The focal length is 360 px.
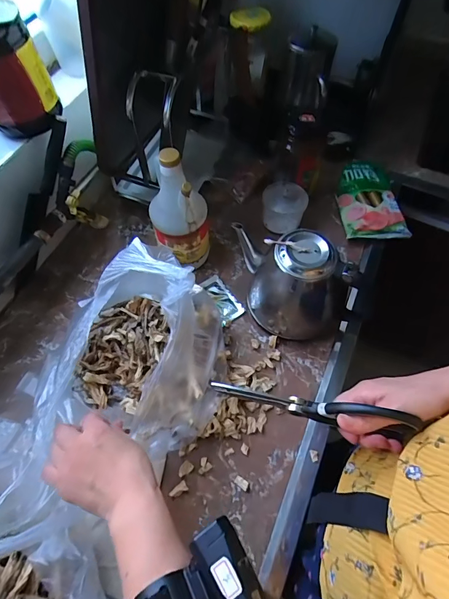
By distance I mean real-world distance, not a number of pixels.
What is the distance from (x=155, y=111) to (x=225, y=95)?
149 mm

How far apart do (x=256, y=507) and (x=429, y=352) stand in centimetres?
82.1

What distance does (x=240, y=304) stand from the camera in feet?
1.977

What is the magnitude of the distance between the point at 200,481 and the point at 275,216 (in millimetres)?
439

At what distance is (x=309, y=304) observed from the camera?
1.827 feet

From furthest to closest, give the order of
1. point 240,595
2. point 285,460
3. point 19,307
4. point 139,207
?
point 139,207 → point 19,307 → point 285,460 → point 240,595

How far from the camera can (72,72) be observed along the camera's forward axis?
25.13 inches

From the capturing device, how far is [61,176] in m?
0.569

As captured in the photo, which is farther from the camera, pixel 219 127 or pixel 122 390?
pixel 219 127

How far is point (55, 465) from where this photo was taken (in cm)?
36.2

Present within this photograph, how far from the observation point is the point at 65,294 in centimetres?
61.5

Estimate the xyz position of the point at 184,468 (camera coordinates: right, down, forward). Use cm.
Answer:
(-5.3, 22.4, 47.2)

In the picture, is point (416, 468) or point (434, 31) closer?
point (416, 468)

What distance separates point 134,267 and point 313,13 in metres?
0.651

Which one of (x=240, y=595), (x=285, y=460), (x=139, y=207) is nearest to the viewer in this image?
(x=240, y=595)

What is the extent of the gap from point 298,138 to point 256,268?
0.750ft

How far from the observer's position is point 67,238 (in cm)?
66.2

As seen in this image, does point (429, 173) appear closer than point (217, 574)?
No

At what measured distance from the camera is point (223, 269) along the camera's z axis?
2.105ft

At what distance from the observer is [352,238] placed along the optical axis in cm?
65.3

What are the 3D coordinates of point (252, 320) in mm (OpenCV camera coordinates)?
(45, 33, 579)

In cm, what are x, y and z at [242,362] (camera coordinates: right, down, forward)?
(2.7, 9.7, 54.9)

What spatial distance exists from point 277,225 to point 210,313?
0.235 metres
